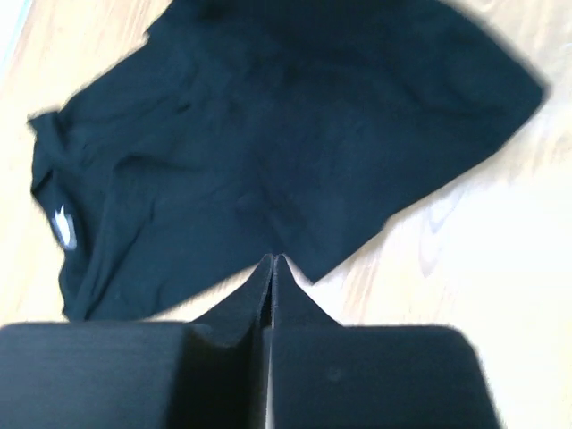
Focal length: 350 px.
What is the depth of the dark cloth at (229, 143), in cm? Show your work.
True size ≈ 49.0 cm
Edges: (32, 185), (534, 79)
Apparent size = √((534 − 32)² + (185 − 79)²) = 513 px
Distance = focal length × true size / apparent size = 350 × 49.0 / 513 = 33.4 cm
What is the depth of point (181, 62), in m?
0.359
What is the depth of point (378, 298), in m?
0.278
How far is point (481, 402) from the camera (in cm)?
3.0
